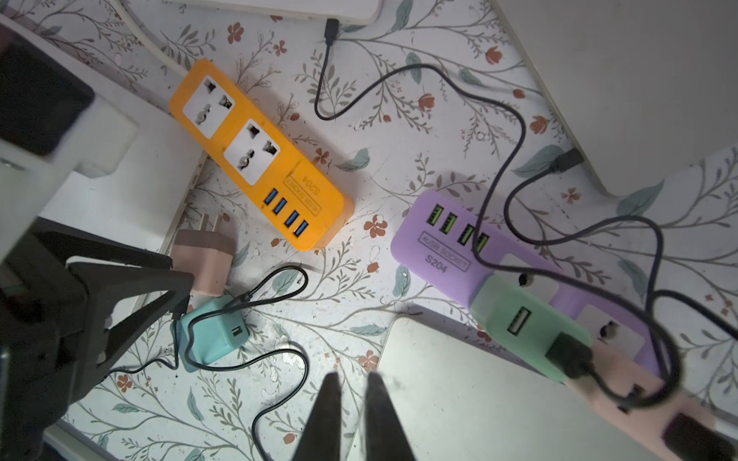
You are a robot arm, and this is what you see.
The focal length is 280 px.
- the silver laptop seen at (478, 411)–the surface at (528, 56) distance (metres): 0.224
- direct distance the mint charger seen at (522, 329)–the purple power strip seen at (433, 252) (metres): 0.065
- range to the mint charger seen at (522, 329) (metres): 0.132
